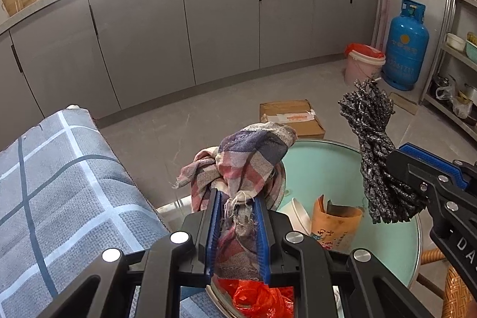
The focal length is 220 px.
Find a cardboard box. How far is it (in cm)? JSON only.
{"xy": [310, 128], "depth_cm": 76.1}
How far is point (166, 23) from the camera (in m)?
0.900
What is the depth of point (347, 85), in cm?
130.3
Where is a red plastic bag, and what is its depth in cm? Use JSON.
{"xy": [265, 305], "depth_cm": 13.1}
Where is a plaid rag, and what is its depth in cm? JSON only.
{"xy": [245, 166], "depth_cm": 11.5}
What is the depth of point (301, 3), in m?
1.126
